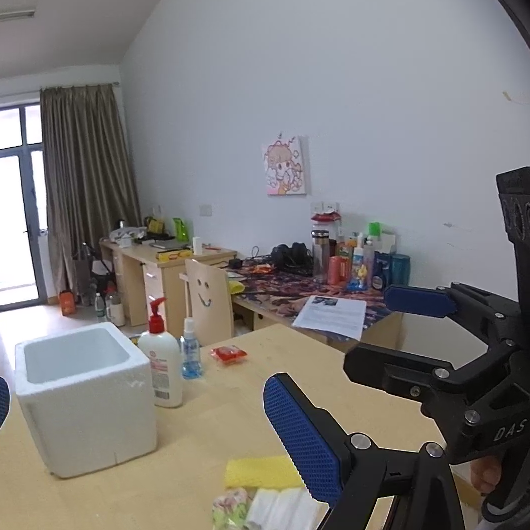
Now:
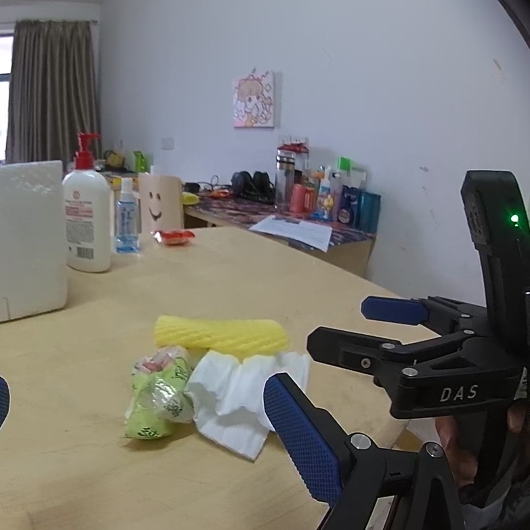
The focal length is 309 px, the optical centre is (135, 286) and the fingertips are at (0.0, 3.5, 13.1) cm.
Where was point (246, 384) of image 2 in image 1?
[279, 515]
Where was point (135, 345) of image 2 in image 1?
[211, 481]
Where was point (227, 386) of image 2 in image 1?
[268, 517]
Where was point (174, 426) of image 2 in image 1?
out of view
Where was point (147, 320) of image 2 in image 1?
[218, 458]
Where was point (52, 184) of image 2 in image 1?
[144, 378]
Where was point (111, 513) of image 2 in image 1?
out of view
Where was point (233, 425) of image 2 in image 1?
out of view
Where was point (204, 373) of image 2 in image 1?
[256, 512]
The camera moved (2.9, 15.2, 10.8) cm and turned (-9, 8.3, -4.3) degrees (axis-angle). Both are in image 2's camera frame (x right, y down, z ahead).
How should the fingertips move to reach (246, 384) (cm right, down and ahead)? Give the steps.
Same point in image 1: (279, 515)
Lens distortion: too large to triangulate
Depth ≈ 19.0 cm
Right of the camera ≈ 7.4 cm
Down from the camera ≈ 6.6 cm
Offset = (right, down, depth) − fingertips = (7.4, 6.6, 19.0) − (0.0, 3.5, 13.1) = (7.4, 3.1, 5.9) cm
Would closing now pinch that exact spot? no
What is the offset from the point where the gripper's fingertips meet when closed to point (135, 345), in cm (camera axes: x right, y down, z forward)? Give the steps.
Same point in image 1: (211, 481)
Lens distortion: too large to triangulate
Depth ≈ 28.1 cm
Right of the camera ≈ -0.1 cm
Down from the camera ≈ 5.5 cm
Offset = (right, down, depth) − fingertips = (-0.1, 5.5, 28.1) − (0.0, 3.5, 13.1) = (-0.1, 2.0, 15.0) cm
Would closing now pinch that exact spot? no
